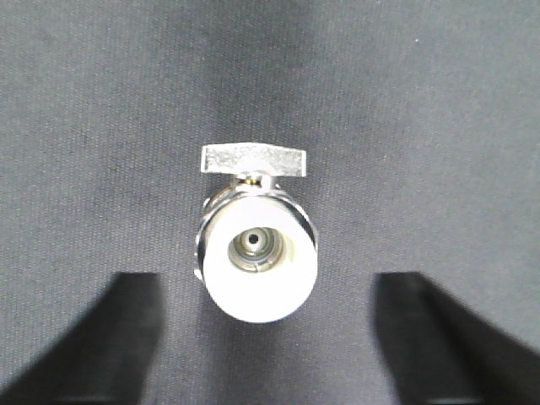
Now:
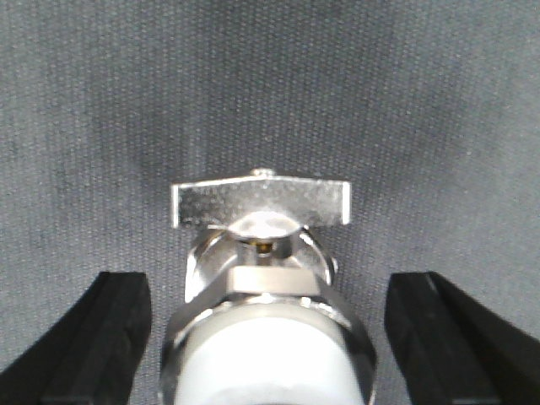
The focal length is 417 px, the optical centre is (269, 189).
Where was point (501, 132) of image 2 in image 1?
[405, 144]
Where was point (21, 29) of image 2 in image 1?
[101, 63]
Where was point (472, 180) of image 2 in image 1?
[389, 176]
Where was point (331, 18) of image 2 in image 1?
[295, 67]
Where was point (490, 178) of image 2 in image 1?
[400, 174]
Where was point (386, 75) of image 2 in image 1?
[330, 104]
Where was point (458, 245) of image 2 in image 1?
[383, 221]
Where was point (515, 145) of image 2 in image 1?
[414, 153]
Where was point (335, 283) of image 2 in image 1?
hidden
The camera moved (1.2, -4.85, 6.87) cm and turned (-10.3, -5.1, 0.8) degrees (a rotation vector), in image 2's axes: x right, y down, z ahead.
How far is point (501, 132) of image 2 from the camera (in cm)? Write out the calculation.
Same point in image 1: (405, 144)
Lens distortion: small
Corrected for the turn = (405, 144) rotated by (10.3, 5.1, -0.8) degrees = (452, 60)
Parallax in y = 60 - 132 = -72 px
Pixels from centre = 60 - 189 = -129 px
Depth = (focal length * move down - pixels from centre * move ahead) / parallax = (417 * (-4.85) - (-129) * 6.87) / (-72) = (-2022.45 - (-886.23)) / (-72) = -1136.22 / (-72) = 15.8 cm
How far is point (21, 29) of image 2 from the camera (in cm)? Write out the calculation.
Same point in image 1: (101, 63)
Lens distortion: small
Corrected for the turn = (101, 63) rotated by (10.3, 5.1, -0.8) degrees = (130, -16)
Parallax in x = 130 - 21 = 109 px
Pixels from centre = 130 - 269 = -139 px
Depth = (focal length * move right - pixels from centre * move ahead) / parallax = (417 * 1.2 - (-139) * 6.87) / 109 = (500.4 - (-954.93)) / 109 = 1455.33 / 109 = 13.4 cm
